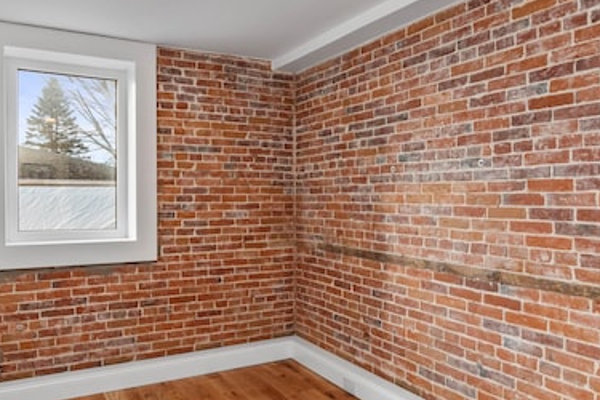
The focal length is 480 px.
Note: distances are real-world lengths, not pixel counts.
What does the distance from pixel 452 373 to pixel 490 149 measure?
123 centimetres

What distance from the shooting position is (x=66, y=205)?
3.32 m

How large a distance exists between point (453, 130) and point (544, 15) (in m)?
0.68

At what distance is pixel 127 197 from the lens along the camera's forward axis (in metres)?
3.51

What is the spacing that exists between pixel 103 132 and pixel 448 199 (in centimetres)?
242

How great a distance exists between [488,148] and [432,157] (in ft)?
1.23

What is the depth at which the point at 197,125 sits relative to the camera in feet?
12.1

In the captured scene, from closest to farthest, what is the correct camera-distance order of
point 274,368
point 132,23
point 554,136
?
point 554,136 < point 132,23 < point 274,368

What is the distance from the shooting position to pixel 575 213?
2.13 meters

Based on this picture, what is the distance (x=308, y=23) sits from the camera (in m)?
3.18

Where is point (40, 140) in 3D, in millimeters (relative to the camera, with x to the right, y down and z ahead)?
(-1787, -412, 3226)

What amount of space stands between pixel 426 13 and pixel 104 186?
2449 millimetres

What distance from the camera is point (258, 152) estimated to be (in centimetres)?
396

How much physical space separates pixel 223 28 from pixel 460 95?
1588 millimetres

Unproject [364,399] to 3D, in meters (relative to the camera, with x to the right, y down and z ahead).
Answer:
(0.42, 1.32, 3.21)

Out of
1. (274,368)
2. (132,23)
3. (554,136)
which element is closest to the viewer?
(554,136)

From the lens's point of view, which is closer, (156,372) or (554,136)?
(554,136)

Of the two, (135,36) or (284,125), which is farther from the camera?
(284,125)

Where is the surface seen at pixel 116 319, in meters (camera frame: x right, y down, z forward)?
(-1.32, 0.85, 3.38)

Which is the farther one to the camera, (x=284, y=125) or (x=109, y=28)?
(x=284, y=125)

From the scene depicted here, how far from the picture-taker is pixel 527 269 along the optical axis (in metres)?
2.32

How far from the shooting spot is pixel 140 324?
11.4 feet

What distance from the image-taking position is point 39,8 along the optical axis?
2.78 m
